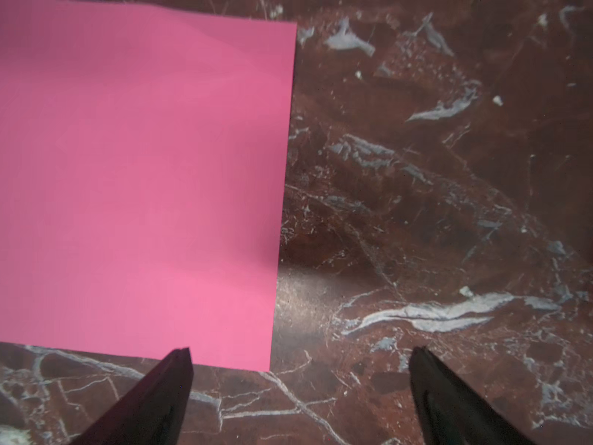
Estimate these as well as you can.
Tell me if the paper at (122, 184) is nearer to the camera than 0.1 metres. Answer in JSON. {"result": false}
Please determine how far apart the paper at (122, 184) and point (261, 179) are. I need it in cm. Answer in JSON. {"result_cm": 8.1}
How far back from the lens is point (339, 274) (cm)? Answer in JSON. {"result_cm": 15.1}
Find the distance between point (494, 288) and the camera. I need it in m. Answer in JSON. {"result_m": 0.149}
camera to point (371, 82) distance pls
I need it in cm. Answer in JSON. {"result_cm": 13.3}
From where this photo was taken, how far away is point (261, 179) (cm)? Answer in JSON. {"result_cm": 14.3}
